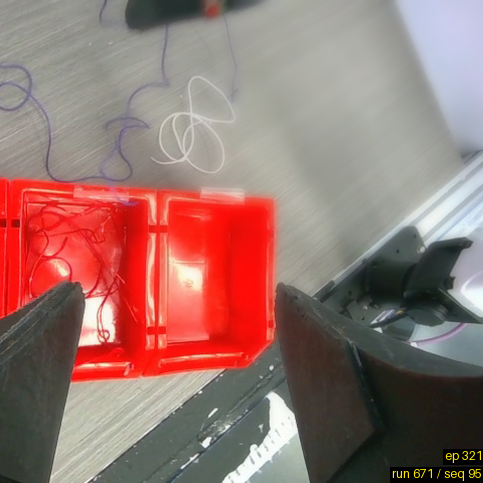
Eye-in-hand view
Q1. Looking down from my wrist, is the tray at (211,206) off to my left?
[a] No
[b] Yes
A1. [a] No

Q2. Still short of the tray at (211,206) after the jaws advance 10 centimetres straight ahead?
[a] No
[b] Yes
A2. [b] Yes

